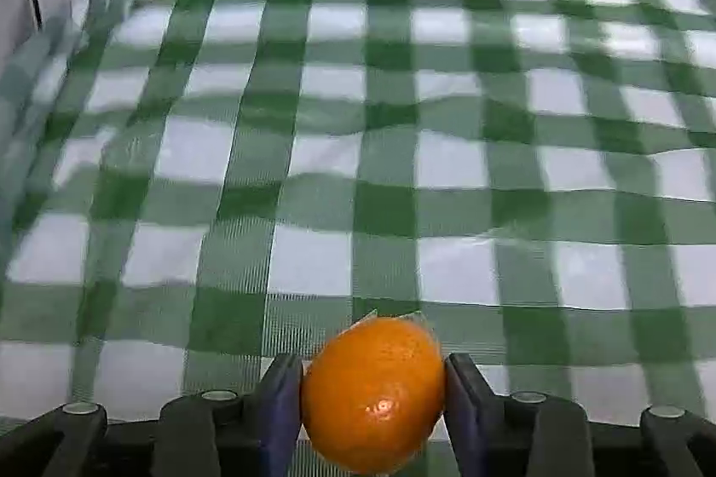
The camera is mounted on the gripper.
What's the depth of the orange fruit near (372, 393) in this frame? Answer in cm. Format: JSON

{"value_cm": 12.9}

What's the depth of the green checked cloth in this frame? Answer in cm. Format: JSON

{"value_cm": 39.5}

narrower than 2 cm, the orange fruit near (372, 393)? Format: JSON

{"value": false}

